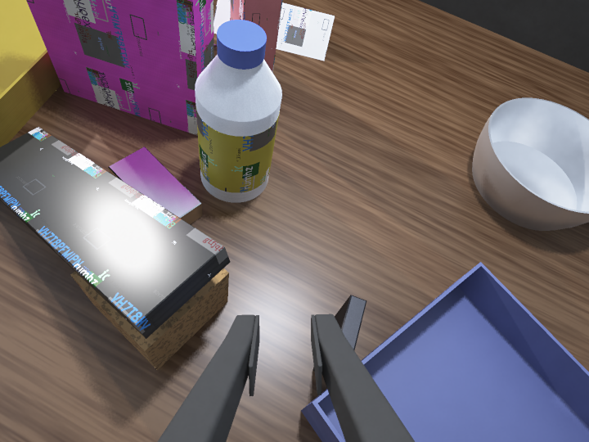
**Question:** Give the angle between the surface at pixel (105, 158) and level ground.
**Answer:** approximately 0°

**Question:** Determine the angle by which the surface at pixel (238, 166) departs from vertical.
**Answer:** approximately 0°

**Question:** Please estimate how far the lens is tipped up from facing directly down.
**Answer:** approximately 32°

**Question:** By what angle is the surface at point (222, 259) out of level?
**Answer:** approximately 70°

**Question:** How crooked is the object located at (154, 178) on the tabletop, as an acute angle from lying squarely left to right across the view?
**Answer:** approximately 44°

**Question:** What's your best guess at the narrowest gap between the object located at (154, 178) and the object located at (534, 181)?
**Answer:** approximately 25 centimeters

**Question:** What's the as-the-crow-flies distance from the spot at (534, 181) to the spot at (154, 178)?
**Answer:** approximately 37 centimeters

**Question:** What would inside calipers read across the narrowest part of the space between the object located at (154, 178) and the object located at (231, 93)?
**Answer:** approximately 2 centimeters

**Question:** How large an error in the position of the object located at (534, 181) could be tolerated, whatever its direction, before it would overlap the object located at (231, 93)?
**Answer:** approximately 19 centimeters

